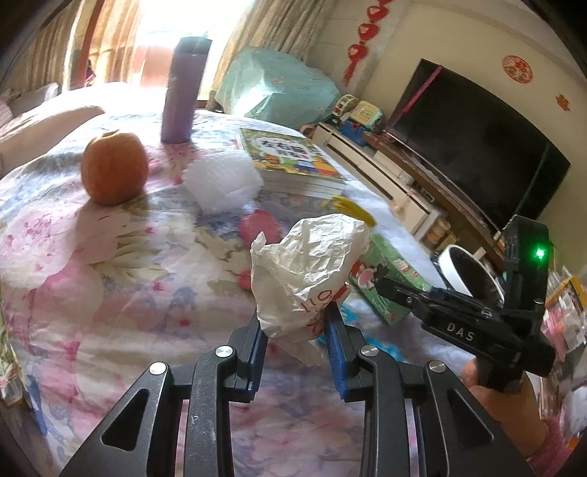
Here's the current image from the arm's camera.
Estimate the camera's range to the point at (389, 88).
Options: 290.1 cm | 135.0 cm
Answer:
135.0 cm
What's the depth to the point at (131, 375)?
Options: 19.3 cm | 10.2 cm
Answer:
10.2 cm
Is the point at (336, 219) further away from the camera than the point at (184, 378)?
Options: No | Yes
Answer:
Yes
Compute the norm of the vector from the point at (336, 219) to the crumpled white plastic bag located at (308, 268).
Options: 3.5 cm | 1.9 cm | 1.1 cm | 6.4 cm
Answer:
3.5 cm
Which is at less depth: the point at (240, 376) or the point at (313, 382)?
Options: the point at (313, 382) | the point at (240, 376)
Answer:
the point at (240, 376)
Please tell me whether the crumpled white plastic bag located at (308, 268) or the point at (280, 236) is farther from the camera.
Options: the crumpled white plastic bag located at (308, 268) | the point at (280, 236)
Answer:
the point at (280, 236)
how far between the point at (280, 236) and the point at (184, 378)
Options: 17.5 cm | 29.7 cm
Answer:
17.5 cm
